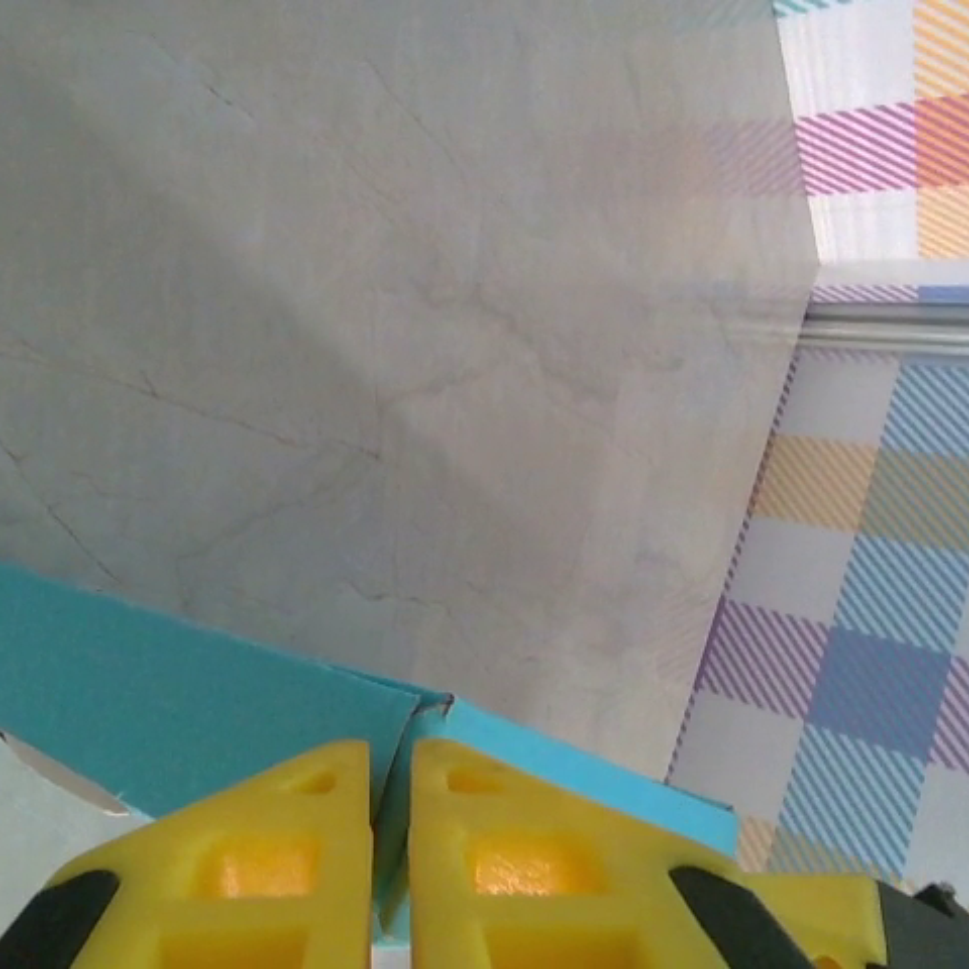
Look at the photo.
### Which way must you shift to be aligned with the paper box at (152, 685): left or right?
left

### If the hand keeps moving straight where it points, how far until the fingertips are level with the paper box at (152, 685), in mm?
30

